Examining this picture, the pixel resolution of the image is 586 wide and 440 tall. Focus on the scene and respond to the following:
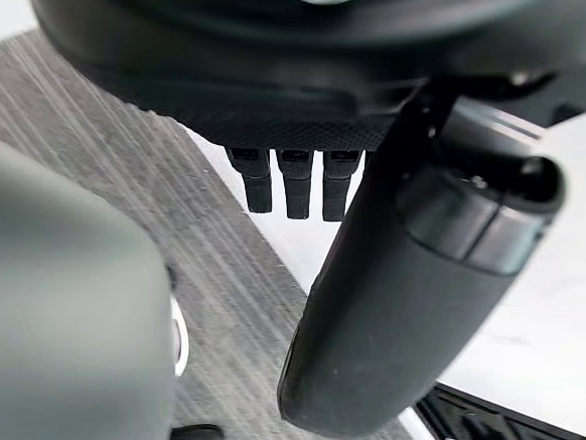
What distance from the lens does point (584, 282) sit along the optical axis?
0.538ft

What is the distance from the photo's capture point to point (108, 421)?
90mm

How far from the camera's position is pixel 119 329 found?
103 millimetres

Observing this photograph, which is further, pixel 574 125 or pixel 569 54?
pixel 574 125

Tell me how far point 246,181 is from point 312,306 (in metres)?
0.083

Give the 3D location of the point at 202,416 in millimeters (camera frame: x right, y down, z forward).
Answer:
(-169, 368, 556)

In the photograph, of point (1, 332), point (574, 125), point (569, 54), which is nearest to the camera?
point (569, 54)

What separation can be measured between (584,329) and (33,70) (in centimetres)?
85.1

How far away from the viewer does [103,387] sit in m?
0.090

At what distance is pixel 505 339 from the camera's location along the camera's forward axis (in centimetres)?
24.2

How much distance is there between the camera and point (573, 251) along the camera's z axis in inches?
6.28

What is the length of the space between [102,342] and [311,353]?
0.071 meters

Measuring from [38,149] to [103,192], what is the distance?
0.412 ft

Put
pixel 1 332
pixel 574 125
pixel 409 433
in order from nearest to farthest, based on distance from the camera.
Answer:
pixel 1 332
pixel 574 125
pixel 409 433

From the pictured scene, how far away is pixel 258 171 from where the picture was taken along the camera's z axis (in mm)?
125

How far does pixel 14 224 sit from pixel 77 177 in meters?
0.579

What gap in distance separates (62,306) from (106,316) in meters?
0.014

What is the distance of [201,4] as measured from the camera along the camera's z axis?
1.67 inches

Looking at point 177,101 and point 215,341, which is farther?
point 215,341

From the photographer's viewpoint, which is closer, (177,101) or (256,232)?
(177,101)

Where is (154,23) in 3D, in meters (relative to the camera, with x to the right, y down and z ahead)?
(-0.020, -0.028, 0.047)

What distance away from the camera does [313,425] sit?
0.232 ft

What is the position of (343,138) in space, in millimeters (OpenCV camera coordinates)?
(13, -21, 77)
